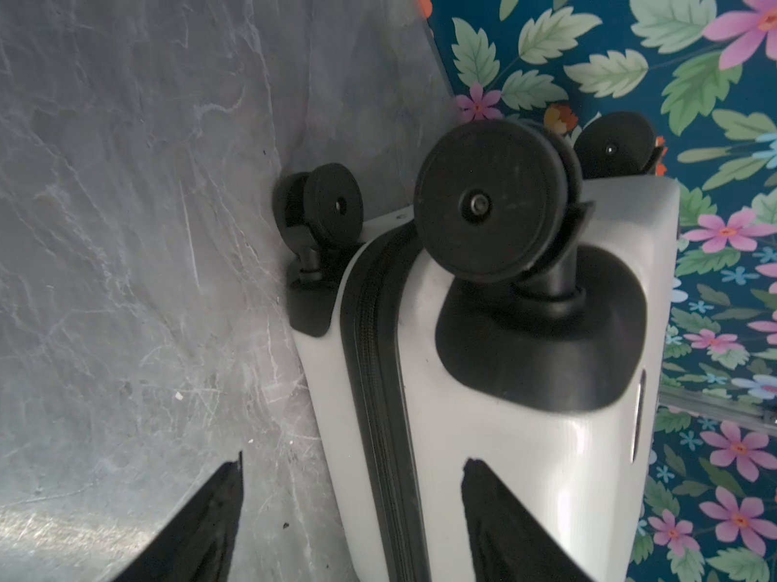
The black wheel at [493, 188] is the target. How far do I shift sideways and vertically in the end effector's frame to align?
right: 52 mm; up: 67 mm

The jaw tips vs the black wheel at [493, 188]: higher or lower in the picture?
lower

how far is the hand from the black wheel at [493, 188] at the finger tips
~105 mm

